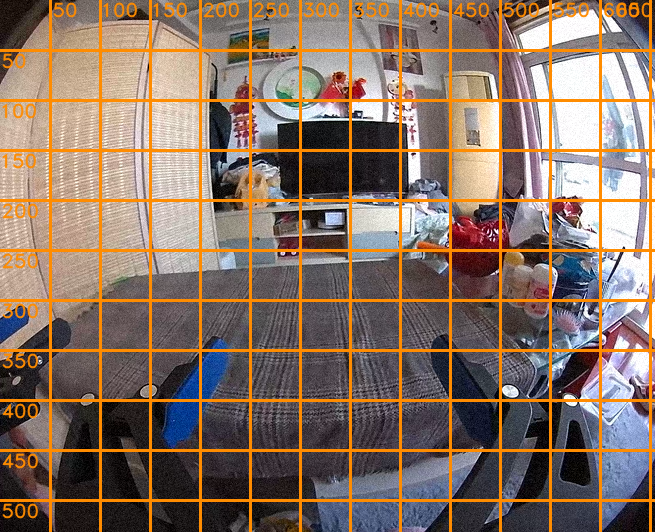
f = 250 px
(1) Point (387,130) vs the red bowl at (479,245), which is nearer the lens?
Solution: The red bowl at (479,245).
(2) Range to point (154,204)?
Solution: Around 0.78 m.
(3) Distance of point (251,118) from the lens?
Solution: Around 1.86 m.
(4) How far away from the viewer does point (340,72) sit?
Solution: Around 1.67 m.
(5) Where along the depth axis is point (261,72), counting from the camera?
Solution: Around 1.70 m.
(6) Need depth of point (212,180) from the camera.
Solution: Around 1.84 m.
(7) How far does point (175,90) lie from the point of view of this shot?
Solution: Around 0.74 m.
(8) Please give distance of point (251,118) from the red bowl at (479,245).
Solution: Around 2.10 m.
